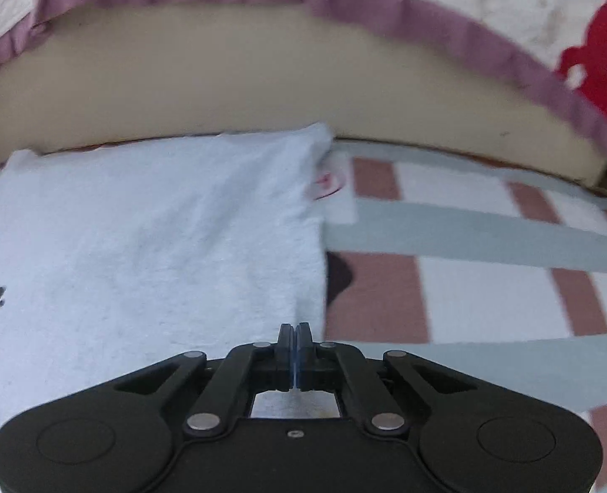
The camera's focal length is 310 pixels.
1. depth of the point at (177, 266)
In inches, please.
Roughly 8.3 in.
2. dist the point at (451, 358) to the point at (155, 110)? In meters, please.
Straight line: 0.392 m.
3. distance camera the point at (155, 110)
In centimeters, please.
I'd estimate 32.4 cm.
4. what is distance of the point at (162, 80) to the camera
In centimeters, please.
Estimated at 29.5 cm.
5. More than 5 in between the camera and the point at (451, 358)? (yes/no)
Yes
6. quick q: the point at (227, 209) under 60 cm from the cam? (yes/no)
Yes
